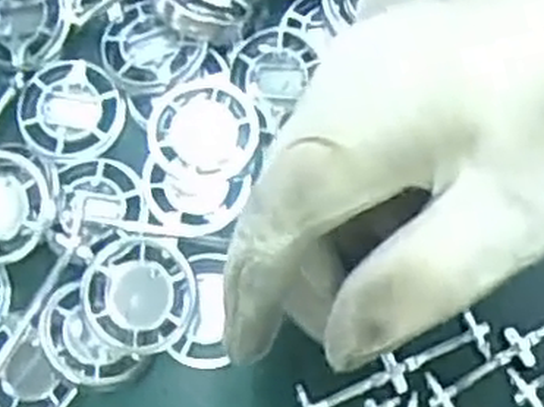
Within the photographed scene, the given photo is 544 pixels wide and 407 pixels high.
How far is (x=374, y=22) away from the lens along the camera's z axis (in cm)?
24.4

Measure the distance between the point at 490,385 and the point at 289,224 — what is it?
128mm

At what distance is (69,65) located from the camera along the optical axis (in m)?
0.341

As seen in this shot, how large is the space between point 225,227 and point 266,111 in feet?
0.149

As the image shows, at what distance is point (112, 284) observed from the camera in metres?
0.304

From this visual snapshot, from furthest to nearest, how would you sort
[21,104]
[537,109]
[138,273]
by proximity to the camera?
[21,104]
[138,273]
[537,109]

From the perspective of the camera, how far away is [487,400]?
12.15 inches

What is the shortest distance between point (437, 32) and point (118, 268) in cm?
13.6

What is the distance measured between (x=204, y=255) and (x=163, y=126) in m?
0.049

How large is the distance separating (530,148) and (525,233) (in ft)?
0.068

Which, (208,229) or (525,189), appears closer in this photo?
(525,189)

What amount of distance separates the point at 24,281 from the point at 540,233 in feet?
0.600

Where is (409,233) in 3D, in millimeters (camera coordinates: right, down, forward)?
(34, 7, 224)

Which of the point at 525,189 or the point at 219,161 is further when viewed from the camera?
the point at 219,161

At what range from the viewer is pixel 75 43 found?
34.5 centimetres

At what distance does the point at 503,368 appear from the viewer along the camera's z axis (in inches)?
12.22

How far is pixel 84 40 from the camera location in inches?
13.63

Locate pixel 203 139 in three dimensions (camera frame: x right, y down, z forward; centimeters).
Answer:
(-2.5, -2.3, 32.4)

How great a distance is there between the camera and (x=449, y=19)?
0.760 feet

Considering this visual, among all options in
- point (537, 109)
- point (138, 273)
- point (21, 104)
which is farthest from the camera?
point (21, 104)

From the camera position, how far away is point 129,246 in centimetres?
30.4

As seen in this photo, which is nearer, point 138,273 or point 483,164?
point 483,164

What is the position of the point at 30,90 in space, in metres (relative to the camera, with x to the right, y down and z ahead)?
(-0.090, -0.042, 0.339)
